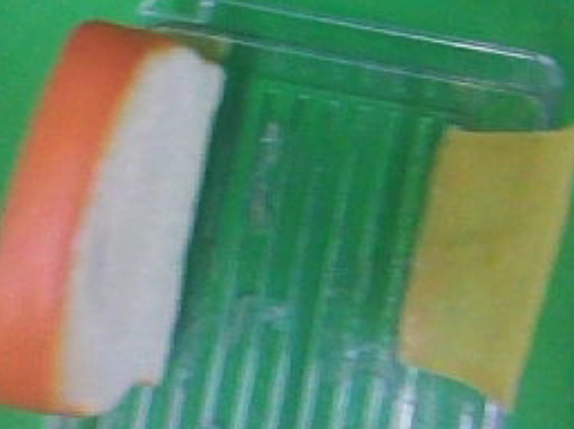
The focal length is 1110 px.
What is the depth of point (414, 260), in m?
0.385
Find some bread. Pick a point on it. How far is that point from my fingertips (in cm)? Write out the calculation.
Where the fingertips would meet: pixel (153, 385), depth: about 12.0 cm
Bread: pixel (108, 215), depth: about 26.2 cm
Forward = object depth - fingertip depth = 26.2 - 12.0 = 14.2 cm
Right of the fingertips: about -1.0 cm
Down from the fingertips: about -0.3 cm
Straight-line distance = sqrt(forward^2 + right^2 + down^2) = sqrt(14.2^2 + (-1.0)^2 + (-0.3)^2) = 14.2 cm
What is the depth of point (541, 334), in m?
0.387
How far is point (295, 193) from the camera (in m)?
0.387
